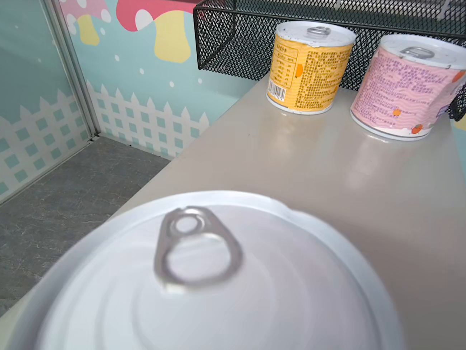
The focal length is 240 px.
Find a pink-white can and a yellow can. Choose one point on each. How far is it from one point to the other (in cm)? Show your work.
Pink-white can: at (421, 70), depth ≈ 18.9 cm
Yellow can: at (313, 45), depth ≈ 21.1 cm
Gap in the image plane ≈ 8.2 cm
Depth gap = 21.1 − 18.9 = 2.2 cm
Straight-line distance = √(gap in the image plane² + depth gap²) = √(8.2² + 2.2²) = 8.5 cm
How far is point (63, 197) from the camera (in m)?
0.644
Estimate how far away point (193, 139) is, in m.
0.727
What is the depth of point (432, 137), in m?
0.232
